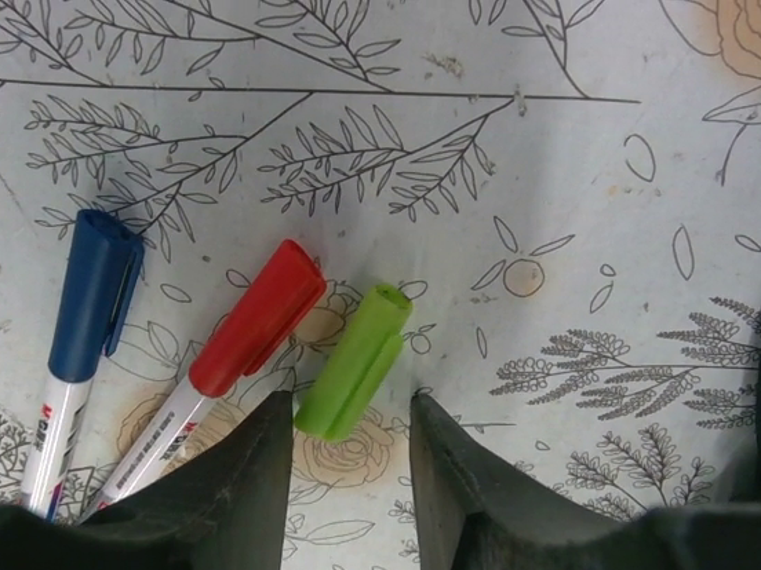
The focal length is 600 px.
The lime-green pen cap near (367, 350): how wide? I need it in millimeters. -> 13 mm.
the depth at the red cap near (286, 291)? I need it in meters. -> 0.128 m.
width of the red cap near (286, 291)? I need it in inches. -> 0.5 in.
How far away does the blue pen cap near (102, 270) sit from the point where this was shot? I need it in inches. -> 5.0 in.
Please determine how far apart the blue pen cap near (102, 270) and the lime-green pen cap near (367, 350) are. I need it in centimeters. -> 6.0 cm.
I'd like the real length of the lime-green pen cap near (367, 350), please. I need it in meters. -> 0.041 m.
